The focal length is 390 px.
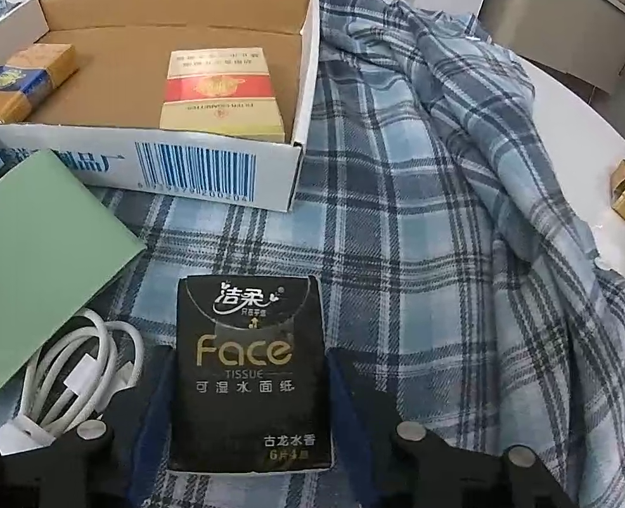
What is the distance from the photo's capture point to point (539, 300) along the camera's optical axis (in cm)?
13.5

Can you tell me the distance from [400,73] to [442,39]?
40 mm

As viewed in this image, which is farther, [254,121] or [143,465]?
[254,121]

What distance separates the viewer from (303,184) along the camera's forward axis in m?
0.184

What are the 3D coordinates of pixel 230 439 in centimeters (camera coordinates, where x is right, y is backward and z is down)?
(-2.1, -9.6, 5.0)

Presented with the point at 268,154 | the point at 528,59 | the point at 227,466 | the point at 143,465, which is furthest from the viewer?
the point at 528,59

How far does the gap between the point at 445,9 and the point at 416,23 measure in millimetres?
1092

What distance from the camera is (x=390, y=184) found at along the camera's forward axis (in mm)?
193

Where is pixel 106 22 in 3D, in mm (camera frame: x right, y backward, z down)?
(-161, -246, -194)

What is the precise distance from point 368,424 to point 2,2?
536 millimetres

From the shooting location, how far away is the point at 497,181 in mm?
172

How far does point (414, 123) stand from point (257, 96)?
8.9 cm

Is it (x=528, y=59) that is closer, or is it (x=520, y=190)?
(x=520, y=190)

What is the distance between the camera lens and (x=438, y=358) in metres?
0.141

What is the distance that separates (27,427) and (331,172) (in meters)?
0.169

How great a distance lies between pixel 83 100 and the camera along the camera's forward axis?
0.195 m

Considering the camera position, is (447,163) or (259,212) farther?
(447,163)

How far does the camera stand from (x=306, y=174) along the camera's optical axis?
0.188 meters

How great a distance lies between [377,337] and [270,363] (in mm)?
52

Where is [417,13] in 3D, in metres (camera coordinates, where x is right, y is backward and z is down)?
(0.085, -0.242, -0.174)

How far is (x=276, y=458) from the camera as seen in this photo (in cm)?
9.6

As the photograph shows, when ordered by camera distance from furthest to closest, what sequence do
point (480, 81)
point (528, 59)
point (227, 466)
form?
1. point (528, 59)
2. point (480, 81)
3. point (227, 466)

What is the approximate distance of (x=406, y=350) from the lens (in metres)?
0.144
